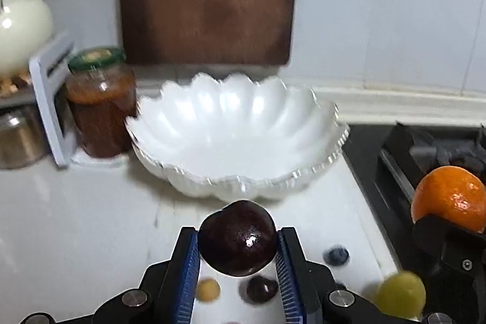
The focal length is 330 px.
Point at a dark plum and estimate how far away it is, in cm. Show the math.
Pixel: (238, 237)
Endpoints: (204, 259), (273, 222)
Size in pixels = √((273 - 204)² + (259 - 222)²) = 78 px
Real size ≈ 2.9 cm
Distance = focal length × real size / size in pixels = 330 × 2.9 / 78 = 12.3 cm
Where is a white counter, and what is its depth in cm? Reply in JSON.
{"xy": [0, 244], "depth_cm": 30.6}
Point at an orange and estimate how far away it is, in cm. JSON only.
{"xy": [451, 199], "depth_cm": 13.3}
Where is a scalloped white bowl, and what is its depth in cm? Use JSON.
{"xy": [236, 132], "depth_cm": 50.9}
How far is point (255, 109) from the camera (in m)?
0.54
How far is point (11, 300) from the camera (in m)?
0.25
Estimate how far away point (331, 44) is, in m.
0.53
